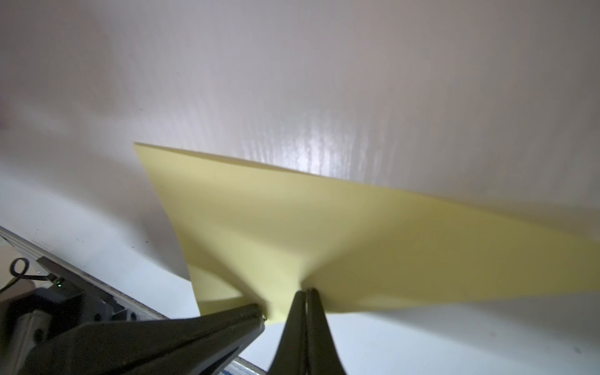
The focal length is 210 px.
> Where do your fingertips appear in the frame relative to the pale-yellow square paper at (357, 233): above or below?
Below
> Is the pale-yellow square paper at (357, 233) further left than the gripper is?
No
